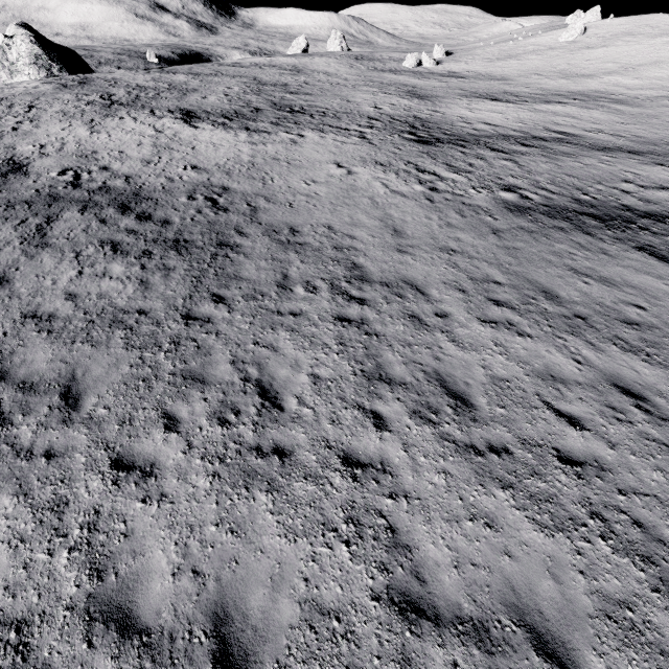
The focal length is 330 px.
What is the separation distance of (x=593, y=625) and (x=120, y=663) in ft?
20.3

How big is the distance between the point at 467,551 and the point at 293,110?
37.4 metres

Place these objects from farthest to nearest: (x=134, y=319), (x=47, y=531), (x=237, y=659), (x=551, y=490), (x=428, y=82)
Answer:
(x=428, y=82), (x=134, y=319), (x=551, y=490), (x=47, y=531), (x=237, y=659)

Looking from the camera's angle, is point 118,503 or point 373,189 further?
point 373,189

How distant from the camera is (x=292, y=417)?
6.81 m

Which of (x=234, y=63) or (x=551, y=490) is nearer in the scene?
(x=551, y=490)

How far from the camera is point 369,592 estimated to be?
15.5 ft

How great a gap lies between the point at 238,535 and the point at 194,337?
16.1 ft

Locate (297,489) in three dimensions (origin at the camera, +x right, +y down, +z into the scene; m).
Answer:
(-0.64, 2.67, 5.75)

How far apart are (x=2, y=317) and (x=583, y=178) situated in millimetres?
27302

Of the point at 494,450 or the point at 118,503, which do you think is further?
the point at 494,450

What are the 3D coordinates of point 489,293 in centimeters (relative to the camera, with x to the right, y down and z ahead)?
(484, -129, 1043)

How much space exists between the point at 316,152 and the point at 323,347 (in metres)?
18.0

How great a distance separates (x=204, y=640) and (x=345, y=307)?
7.34 metres

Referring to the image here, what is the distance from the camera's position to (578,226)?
47.7 ft

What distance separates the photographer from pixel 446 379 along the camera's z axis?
7.73m

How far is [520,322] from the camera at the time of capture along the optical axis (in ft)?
30.9

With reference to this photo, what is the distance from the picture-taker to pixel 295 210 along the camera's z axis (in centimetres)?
1455

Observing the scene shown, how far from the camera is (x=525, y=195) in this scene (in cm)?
1709

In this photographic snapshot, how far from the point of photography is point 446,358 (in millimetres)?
8250

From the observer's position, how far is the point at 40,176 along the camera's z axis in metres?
16.4

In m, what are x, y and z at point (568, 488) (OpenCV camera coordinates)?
(4.16, 2.75, 5.96)

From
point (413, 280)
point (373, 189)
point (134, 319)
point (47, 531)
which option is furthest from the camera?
point (373, 189)
